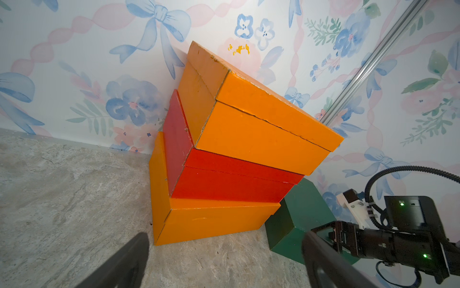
Q: Calculate the tool-frame translation, excluding approach, that aligns the gripper with the top orange box located at <245, 124>. Report lengths in inches. Tell me briefly.
A: Roughly 1.1 in right and 0.1 in up.
Q: Which is closer to the hand's fingertips, the bottom orange box located at <186, 219> or the red box located at <205, 175>? Answer in a sentence.
A: The red box is nearer.
Q: I'd like the distance from the camera to the top orange box located at <245, 124>. Report lengths in inches. Tell me briefly.
A: Looks like 9.9 in.
